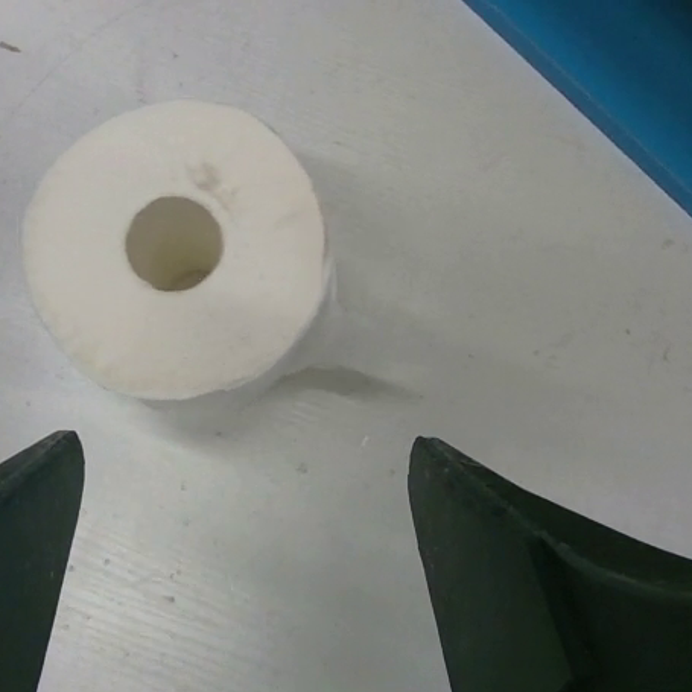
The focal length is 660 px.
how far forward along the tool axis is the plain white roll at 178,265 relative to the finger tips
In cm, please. around 10.3 centimetres
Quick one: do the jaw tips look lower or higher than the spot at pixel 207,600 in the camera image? higher
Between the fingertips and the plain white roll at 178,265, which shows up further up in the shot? the plain white roll at 178,265
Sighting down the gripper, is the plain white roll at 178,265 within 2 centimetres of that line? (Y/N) N
